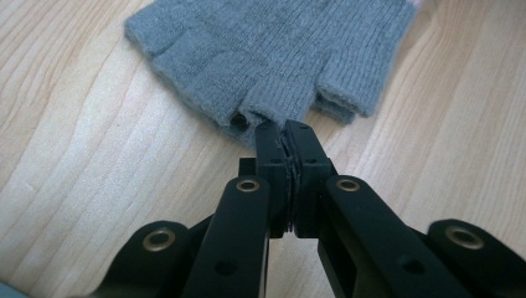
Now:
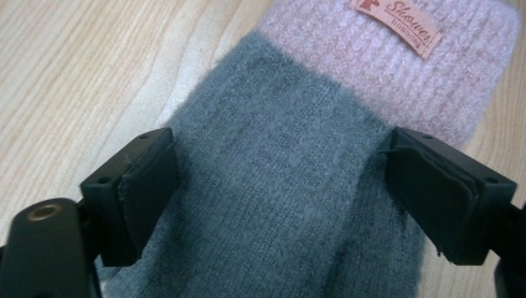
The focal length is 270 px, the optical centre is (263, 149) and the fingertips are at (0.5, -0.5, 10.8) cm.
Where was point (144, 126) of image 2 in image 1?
out of view
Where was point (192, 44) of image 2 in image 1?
out of view
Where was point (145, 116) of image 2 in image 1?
out of view
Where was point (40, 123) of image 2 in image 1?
out of view
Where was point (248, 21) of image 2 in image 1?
out of view
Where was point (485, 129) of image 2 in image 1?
[437, 25]
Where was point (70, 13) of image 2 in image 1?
out of view
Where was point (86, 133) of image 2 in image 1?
out of view
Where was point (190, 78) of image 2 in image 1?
out of view
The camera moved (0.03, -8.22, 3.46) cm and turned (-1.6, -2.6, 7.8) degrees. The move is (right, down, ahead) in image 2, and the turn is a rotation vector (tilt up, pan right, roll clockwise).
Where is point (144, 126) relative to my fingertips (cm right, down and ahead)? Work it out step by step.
Match in image 1: out of view, so can't triangulate
Estimated depth: about 11.7 cm
Right of the camera = (x - centre x) * depth / focal length = (144 - 263) * 11.7 / 270 = -5.2 cm
Down from the camera = (y - centre y) * depth / focal length = (126 - 149) * 11.7 / 270 = -1.0 cm
From the fingertips = (right, down, depth) - fingertips = (-5.2, -1.0, 11.7) - (0.5, -0.5, 10.8) = (-5.7, -0.5, 0.9) cm
Between the fingers? no
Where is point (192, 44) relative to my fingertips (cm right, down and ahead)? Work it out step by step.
Match in image 1: out of view, so can't triangulate
Estimated depth: about 12.7 cm
Right of the camera = (x - centre x) * depth / focal length = (192 - 263) * 12.7 / 270 = -3.3 cm
Down from the camera = (y - centre y) * depth / focal length = (44 - 149) * 12.7 / 270 = -4.9 cm
From the fingertips = (right, down, depth) - fingertips = (-3.3, -4.9, 12.7) - (0.5, -0.5, 10.8) = (-3.8, -4.4, 1.9) cm
Between the fingers? no
